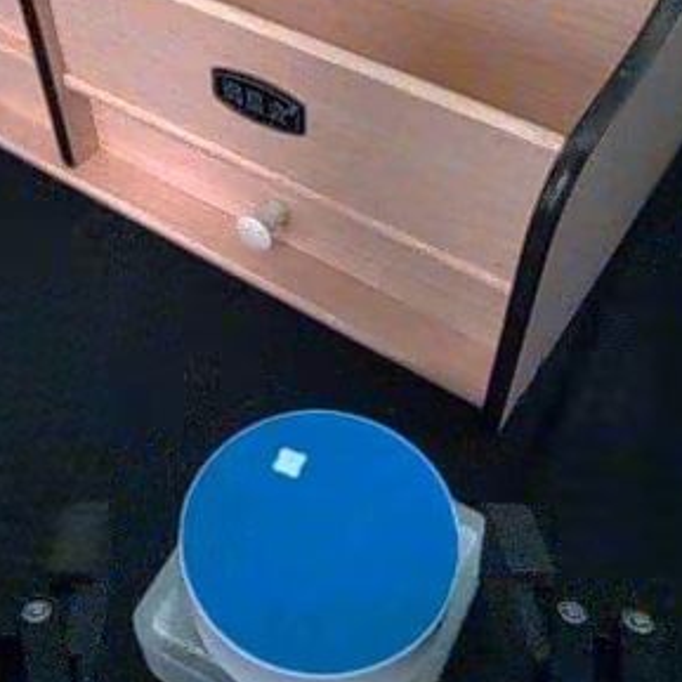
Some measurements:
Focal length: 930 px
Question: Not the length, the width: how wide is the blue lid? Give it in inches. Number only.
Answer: 1.9

